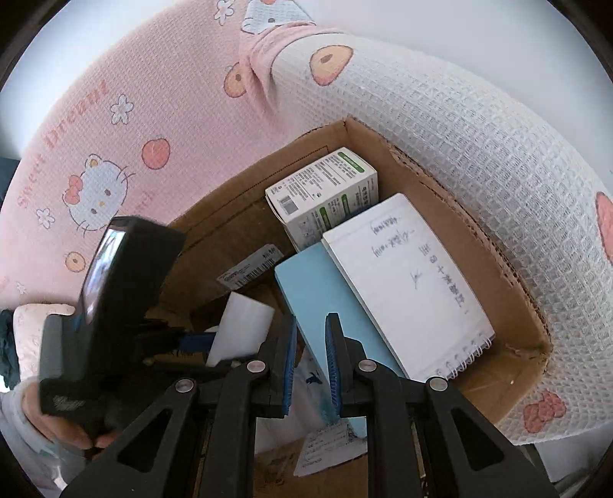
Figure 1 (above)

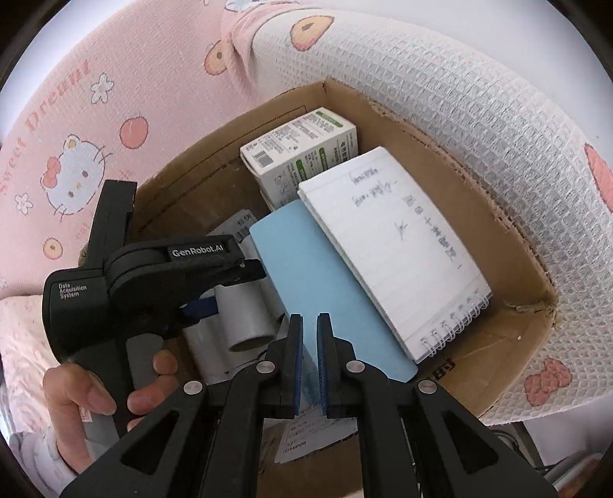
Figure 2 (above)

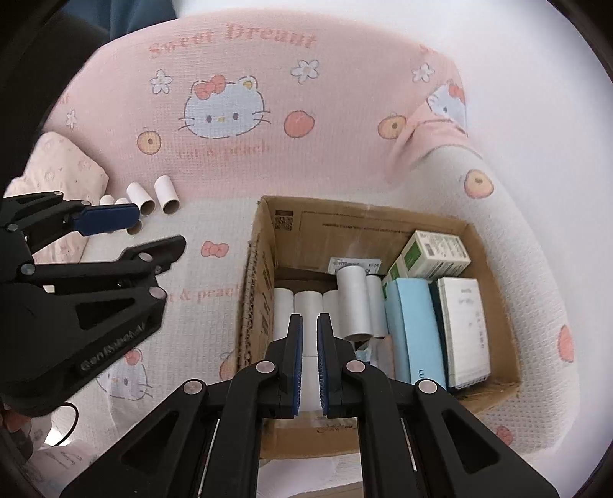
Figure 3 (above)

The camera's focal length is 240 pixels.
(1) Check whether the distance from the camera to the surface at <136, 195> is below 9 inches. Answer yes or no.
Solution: No
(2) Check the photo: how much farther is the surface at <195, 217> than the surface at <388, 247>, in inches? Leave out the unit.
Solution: 6.8
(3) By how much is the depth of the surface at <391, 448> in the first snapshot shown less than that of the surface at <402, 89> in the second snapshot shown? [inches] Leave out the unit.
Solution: 2.8
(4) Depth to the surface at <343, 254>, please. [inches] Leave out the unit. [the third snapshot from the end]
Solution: 7.1
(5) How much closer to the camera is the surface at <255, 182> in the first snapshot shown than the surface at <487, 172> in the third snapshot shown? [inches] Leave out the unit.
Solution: 2.3
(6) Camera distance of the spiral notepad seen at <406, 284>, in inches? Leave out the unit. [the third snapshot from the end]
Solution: 6.6
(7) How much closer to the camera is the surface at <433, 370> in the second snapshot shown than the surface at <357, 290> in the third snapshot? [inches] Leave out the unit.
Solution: 7.7
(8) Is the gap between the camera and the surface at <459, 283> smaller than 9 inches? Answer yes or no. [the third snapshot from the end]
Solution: Yes
